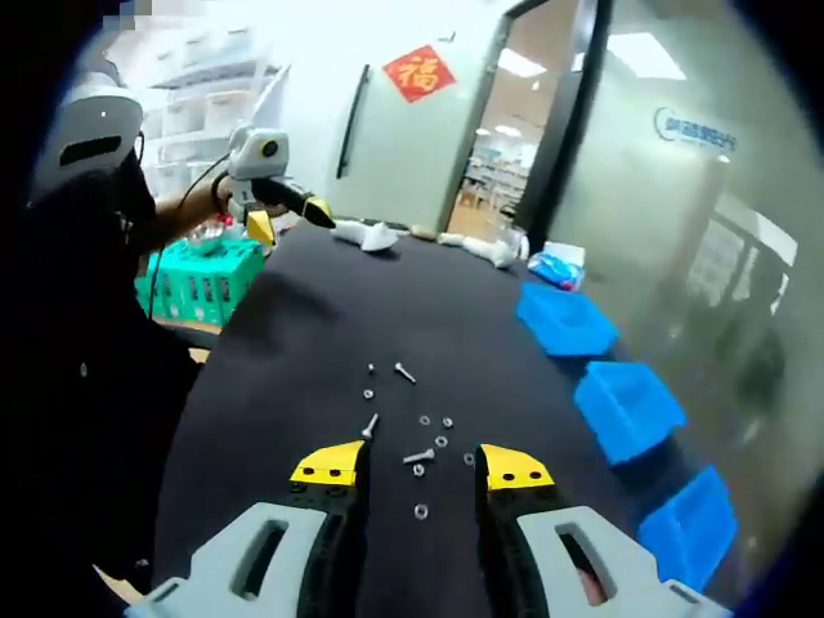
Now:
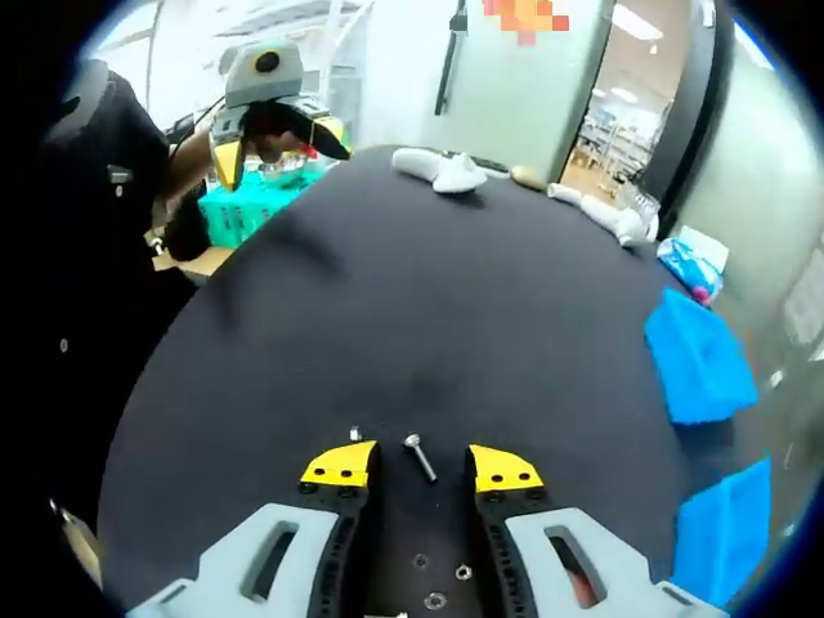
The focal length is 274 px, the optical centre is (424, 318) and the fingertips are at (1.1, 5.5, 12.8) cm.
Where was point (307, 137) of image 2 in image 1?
[298, 210]
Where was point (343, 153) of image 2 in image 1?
[330, 224]
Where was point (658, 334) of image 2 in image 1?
[524, 312]
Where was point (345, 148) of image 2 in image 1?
[332, 221]
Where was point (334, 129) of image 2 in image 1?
[322, 207]
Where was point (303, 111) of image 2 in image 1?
[293, 190]
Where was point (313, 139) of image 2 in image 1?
[305, 213]
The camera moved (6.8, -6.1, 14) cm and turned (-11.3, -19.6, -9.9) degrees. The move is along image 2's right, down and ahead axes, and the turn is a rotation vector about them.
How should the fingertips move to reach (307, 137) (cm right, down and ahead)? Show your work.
In image 1: (298, 210)
Lens distortion: large, but it mostly cancels out here
With the camera's turn undone = (298, 210) rotated by (11.3, 19.6, 9.9) degrees = (417, 141)
Shift in x = 417 - 307 = 110 px
Pixels from centre = 417 - 424 = -7 px
Depth = (focal length * move right - pixels from centre * move ahead) / shift = (274 * 6.8 - (-7) * 14) / 110 = (1863.2 - (-98)) / 110 = 1961.2 / 110 = 17.8 cm
Right of the camera: about -10.0 cm
Down from the camera: about -15.3 cm
From the fingertips = (right, down, depth) - fingertips = (-10.0, -15.3, 17.8) - (1.1, 5.5, 12.8) = (-11.1, -20.8, 5.0) cm
Is that point where the fingertips would close? no
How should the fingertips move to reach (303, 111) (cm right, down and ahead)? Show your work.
In image 1: (293, 190)
Lens distortion: too large to triangulate
Depth: about 16.9 cm
Right of the camera: about -10.6 cm
Down from the camera: about -18.0 cm
From the fingertips = (right, down, depth) - fingertips = (-10.6, -18.0, 16.9) - (1.1, 5.5, 12.8) = (-11.7, -23.5, 4.1) cm
Is that point where the fingertips would close? no
